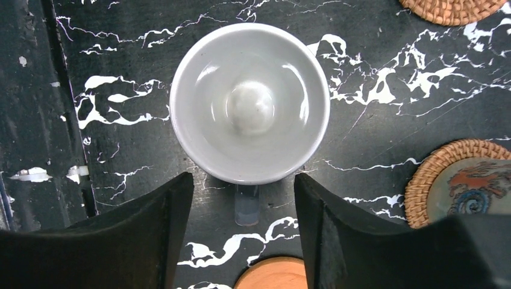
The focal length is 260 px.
depth check: moving the cup to the woven coaster seen at [463, 149], does it go closer to the camera or farther from it?
Farther
Which direction, right or left, would a robot push the cup to get it to the woven coaster seen at [463, 149]?
Right
Compared with 200mm, is the cup narrower? Yes or no?
Yes
The woven coaster seen at [463, 149] remains still. In the picture, must the cup travel down or up to get to it?
Down
